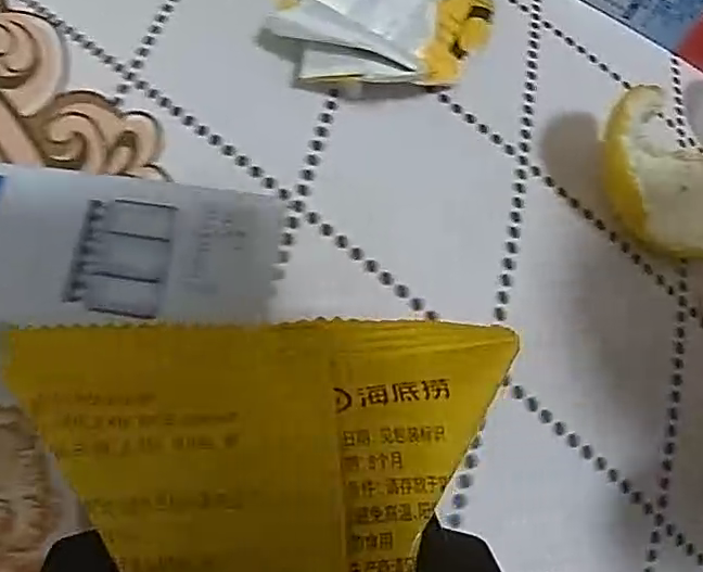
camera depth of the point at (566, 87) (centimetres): 19
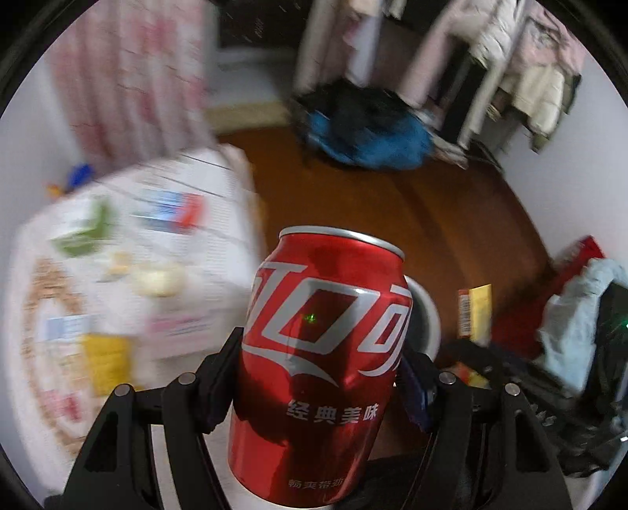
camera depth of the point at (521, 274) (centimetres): 104
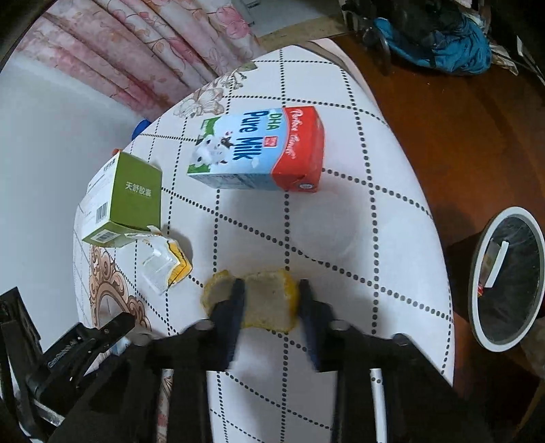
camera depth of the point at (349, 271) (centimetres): 12
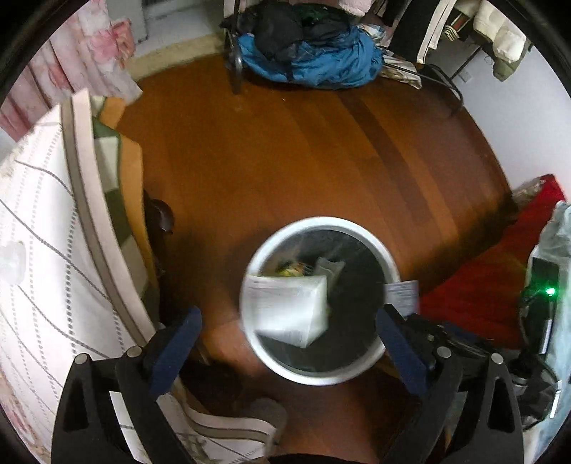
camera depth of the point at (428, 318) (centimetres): 41
